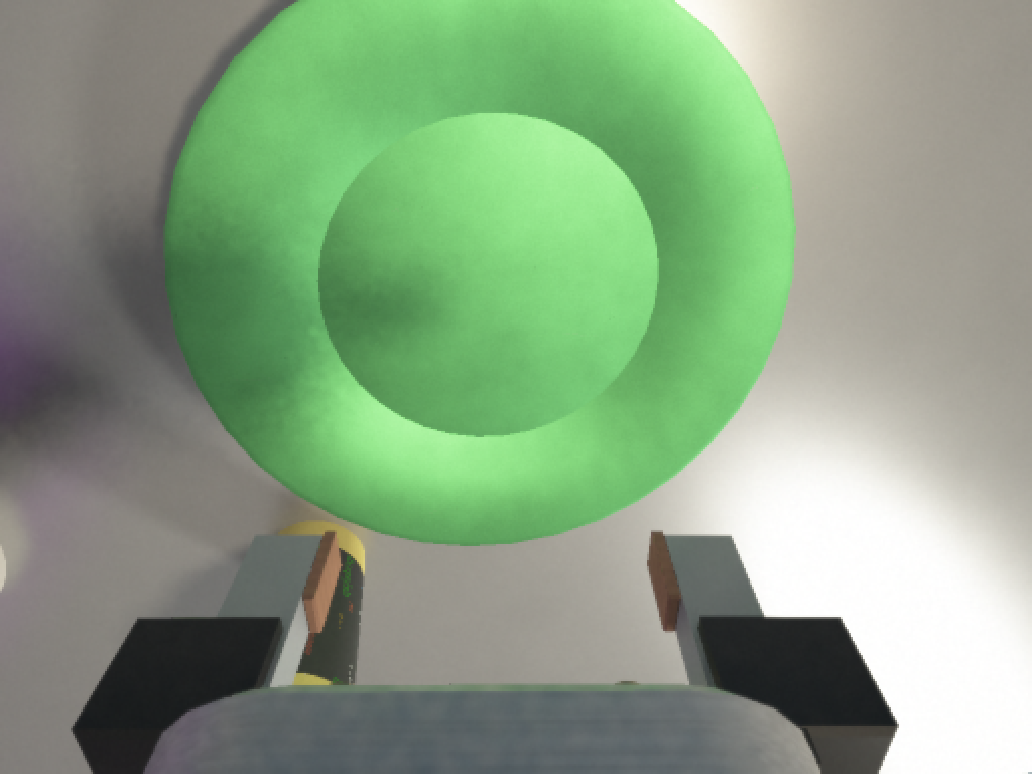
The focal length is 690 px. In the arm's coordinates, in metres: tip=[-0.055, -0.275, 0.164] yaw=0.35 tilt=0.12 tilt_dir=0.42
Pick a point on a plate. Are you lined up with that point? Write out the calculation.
Plate: pixel (478, 256)
Going straight down, the gripper lands at: (453, 281)
Gap right in the image ≈ 0.010 m
Gap up in the image ≈ 0.010 m
Image right, in the arm's axes = (cos(yaw), sin(yaw)) = (cos(0.35), sin(0.35)) = (0.939, 0.343)
Image up, in the arm's axes = (-sin(yaw), cos(yaw)) = (-0.343, 0.939)
Move = gap right × image right + gap up × image up = 0.010 × (0.939, 0.343) + 0.010 × (-0.343, 0.939) = (0.006, 0.013) m
Goal = tip + move = (-0.055, -0.275) + (0.006, 0.013) = (-0.049, -0.262) m
Distance to move = √(0.006² + 0.013²) = 0.014 m
Lined up (within 0.02 m)? 0.014 < 0.02, so yes
